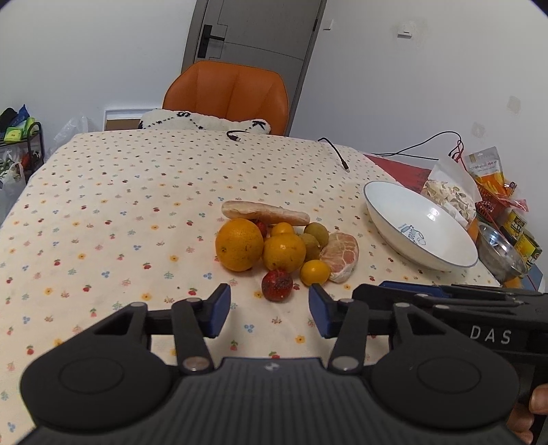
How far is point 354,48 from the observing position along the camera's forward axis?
1.184 metres

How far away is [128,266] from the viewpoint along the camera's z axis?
0.628 feet

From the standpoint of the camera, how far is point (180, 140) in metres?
0.448

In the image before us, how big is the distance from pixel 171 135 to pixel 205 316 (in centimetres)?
45.6

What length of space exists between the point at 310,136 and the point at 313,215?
1.509 meters

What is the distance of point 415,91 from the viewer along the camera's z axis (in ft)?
2.977

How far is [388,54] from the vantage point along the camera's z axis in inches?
38.86

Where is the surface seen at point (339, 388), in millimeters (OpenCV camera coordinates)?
(16, 37, 50)

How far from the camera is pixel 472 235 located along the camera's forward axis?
446 millimetres

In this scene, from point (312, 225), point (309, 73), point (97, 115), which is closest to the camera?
point (312, 225)

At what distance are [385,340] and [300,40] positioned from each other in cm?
195.0

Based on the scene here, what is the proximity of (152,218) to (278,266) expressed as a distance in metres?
0.143

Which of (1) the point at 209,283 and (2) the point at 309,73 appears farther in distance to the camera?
(2) the point at 309,73

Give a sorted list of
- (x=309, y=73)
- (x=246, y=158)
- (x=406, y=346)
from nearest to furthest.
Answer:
(x=406, y=346) < (x=246, y=158) < (x=309, y=73)

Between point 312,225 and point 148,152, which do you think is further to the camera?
point 148,152

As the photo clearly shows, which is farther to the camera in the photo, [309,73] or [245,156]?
[309,73]

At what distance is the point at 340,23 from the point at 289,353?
6.084 ft

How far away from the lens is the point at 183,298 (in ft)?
0.600

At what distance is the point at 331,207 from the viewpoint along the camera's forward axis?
358 millimetres

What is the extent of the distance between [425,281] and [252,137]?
456mm

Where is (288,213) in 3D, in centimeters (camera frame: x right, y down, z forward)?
(1.8, -1.6, 26.0)

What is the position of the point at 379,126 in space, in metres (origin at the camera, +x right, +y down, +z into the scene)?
(0.551, -0.524, 1.147)

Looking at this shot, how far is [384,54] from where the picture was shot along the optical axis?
3.313 feet
